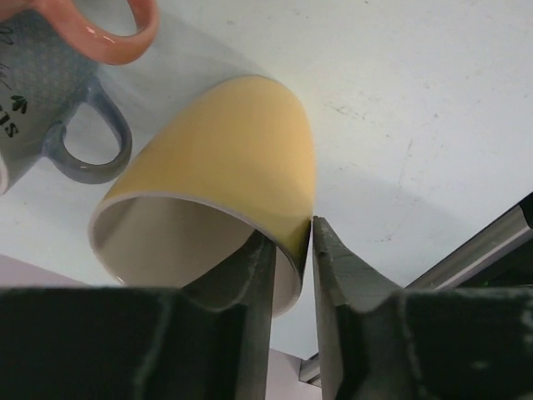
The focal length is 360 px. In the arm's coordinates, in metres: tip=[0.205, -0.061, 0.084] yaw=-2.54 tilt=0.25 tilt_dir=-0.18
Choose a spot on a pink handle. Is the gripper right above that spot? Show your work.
Pink handle: pixel (105, 47)
Spot straight below the gripper: (319, 126)
Offset right in the image ≈ -0.063 m
Offset up in the image ≈ 0.067 m
Image right, in the arm's axes = (cos(yaw), sin(yaw)) = (cos(-2.54), sin(-2.54)) = (-0.824, -0.566)
Image up, in the arm's axes = (-sin(yaw), cos(yaw)) = (0.566, -0.824)
Move = offset right * image right + offset up * image up = -0.063 * (-0.824, -0.566) + 0.067 * (0.566, -0.824) = (0.090, -0.020) m
New position = tip + move = (0.205, -0.061) + (0.090, -0.020) = (0.295, -0.081) m
Distance to move = sqrt(0.090^2 + (-0.020)^2) = 0.092 m
Lined up (within 0.02 m)? 0.092 >= 0.02, so no
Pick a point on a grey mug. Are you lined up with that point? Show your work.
Grey mug: pixel (46, 78)
Spot straight below the gripper: (319, 126)
Offset right in the image ≈ -0.112 m
Offset up in the image ≈ 0.045 m
Image right, in the arm's axes = (cos(yaw), sin(yaw)) = (cos(-2.54), sin(-2.54)) = (-0.824, -0.566)
Image up, in the arm's axes = (-sin(yaw), cos(yaw)) = (0.566, -0.824)
Move = offset right * image right + offset up * image up = -0.112 * (-0.824, -0.566) + 0.045 * (0.566, -0.824) = (0.118, 0.026) m
New position = tip + move = (0.205, -0.061) + (0.118, 0.026) = (0.323, -0.035) m
Distance to move = sqrt(0.118^2 + 0.026^2) = 0.121 m
Lined up (within 0.02 m)? 0.121 >= 0.02, so no
